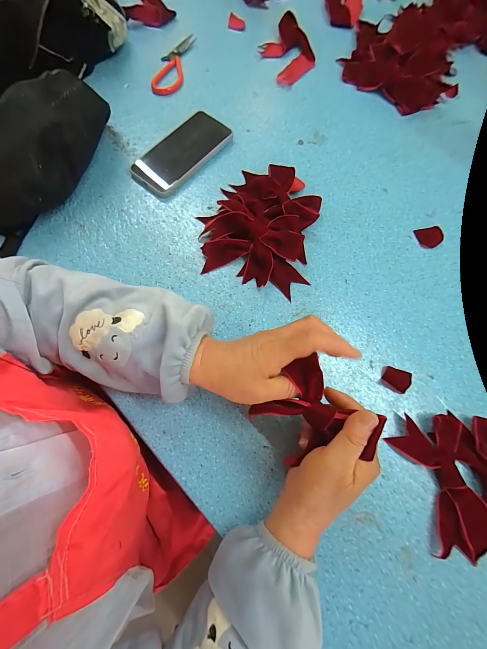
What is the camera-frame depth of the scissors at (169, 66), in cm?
48.6
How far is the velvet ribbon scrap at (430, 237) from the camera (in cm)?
39.6
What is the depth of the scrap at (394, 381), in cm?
32.7
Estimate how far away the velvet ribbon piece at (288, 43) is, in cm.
50.2
